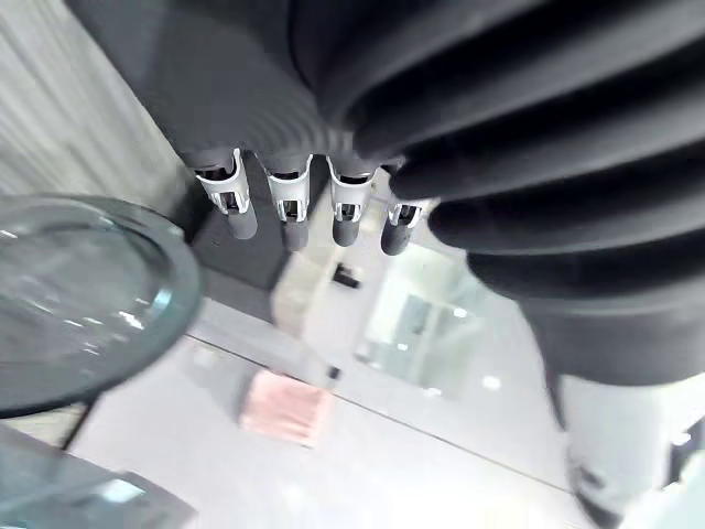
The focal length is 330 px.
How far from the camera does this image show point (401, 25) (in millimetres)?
65

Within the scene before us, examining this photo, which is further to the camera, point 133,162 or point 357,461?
point 357,461

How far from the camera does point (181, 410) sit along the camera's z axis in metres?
1.47

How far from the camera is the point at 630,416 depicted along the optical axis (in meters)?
0.14

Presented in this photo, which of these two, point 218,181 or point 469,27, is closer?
point 469,27

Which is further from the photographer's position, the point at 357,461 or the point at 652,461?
the point at 357,461

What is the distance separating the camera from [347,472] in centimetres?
146.7

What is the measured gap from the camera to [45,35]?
66.3 cm

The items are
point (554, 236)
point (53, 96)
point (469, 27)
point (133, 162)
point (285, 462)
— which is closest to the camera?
point (469, 27)

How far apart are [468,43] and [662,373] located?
0.12 meters

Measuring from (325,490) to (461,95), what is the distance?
66.24 inches

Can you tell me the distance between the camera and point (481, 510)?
1483 mm

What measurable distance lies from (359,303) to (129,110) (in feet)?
3.85

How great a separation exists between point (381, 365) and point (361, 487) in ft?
1.72

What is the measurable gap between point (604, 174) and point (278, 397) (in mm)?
1628

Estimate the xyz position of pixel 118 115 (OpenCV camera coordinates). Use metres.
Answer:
(-0.654, -0.429, 0.895)

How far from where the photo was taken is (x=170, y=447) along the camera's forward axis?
4.658ft

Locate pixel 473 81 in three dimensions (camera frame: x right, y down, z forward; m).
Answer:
(0.022, -0.039, 0.067)

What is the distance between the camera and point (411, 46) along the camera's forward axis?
67 millimetres

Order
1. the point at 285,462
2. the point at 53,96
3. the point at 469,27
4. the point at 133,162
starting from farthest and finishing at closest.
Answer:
the point at 285,462
the point at 133,162
the point at 53,96
the point at 469,27

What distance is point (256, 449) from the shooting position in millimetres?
1456

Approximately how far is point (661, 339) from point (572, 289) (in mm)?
39

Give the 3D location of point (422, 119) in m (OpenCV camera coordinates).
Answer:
(0.014, -0.036, 0.077)
